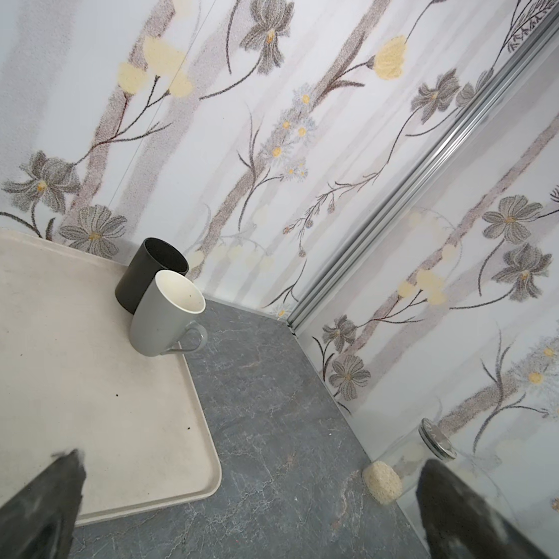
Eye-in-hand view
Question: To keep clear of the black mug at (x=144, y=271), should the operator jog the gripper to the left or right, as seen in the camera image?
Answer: Right

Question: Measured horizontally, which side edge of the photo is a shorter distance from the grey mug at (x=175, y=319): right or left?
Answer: Left

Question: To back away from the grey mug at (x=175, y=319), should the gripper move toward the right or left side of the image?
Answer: Right

